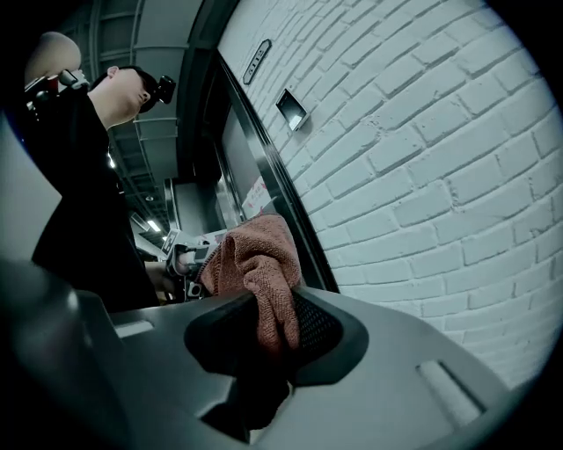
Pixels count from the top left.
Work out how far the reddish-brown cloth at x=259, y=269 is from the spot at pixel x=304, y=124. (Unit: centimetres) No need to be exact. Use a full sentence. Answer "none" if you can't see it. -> A string stretched from the reddish-brown cloth at x=259, y=269 to the spot at pixel x=304, y=124 would measure 43 cm.
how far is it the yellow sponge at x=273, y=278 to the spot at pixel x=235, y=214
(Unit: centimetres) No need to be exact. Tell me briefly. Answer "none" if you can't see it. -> none
